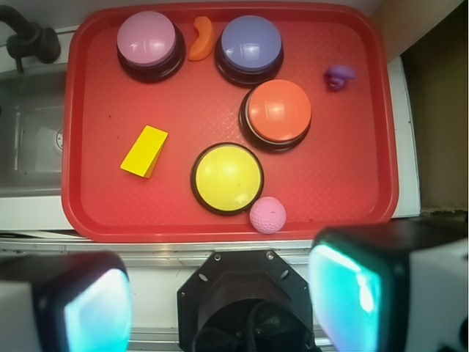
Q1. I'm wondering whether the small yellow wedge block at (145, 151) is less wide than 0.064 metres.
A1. Yes

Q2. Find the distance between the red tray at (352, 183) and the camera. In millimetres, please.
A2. 297 millimetres

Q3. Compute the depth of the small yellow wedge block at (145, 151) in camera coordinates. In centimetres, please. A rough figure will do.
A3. 28 centimetres

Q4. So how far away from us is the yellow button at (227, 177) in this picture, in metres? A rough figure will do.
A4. 0.26 metres

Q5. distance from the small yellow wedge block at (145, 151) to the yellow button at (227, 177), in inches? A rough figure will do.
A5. 4 inches

